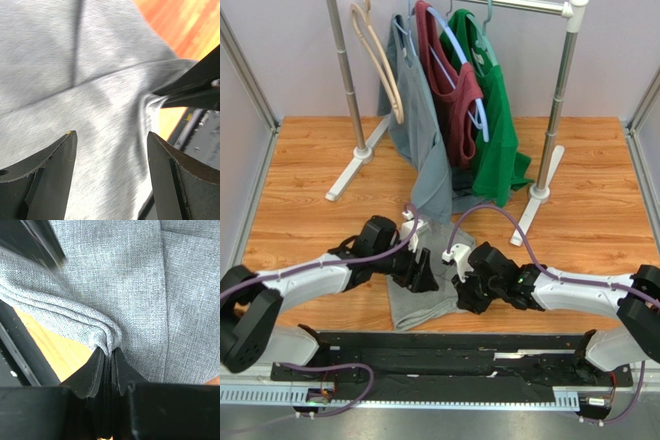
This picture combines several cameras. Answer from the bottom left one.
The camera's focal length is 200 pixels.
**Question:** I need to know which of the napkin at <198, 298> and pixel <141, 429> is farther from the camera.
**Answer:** The napkin at <198, 298>

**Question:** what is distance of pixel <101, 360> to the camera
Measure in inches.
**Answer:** 4.5 in

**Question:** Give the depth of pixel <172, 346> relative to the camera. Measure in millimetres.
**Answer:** 145 mm

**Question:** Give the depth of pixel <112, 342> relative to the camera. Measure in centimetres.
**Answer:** 13.8 cm

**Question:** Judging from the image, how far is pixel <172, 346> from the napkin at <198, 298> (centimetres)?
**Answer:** 3.8 cm

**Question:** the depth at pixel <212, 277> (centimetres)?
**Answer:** 13.1 cm

